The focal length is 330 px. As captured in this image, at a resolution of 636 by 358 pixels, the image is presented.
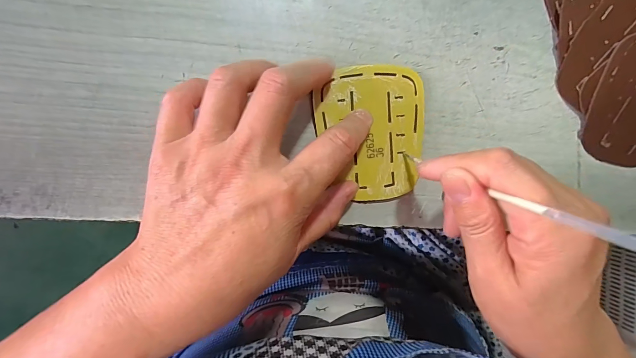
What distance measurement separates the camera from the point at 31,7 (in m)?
0.182

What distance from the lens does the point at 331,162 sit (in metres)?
0.166

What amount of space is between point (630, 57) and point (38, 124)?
1.207 ft

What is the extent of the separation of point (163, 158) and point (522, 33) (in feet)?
0.800

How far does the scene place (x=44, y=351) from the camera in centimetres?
15.5

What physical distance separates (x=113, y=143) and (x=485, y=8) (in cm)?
25.3

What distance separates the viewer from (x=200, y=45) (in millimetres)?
198

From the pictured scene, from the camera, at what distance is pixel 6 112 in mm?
184

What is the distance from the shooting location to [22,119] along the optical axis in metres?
0.185

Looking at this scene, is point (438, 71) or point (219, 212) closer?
point (219, 212)

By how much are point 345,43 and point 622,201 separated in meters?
0.235

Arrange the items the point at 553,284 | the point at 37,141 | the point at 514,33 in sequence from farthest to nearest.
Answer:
the point at 514,33, the point at 37,141, the point at 553,284

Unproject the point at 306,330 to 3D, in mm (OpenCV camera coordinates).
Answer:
(-9, 114, 249)

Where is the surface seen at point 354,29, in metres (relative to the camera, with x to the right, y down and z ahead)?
(0.023, -0.095, 0.211)

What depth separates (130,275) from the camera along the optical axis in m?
0.158

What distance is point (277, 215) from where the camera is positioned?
0.154 metres

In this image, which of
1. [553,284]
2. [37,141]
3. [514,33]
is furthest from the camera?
[514,33]

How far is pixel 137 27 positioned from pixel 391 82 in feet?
0.513

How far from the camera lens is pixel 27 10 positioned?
0.598 feet

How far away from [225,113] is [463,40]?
6.54 inches

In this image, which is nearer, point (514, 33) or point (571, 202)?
point (571, 202)

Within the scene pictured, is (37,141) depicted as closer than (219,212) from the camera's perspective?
No

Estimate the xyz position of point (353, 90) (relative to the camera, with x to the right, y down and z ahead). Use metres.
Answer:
(0.023, -0.056, 0.211)
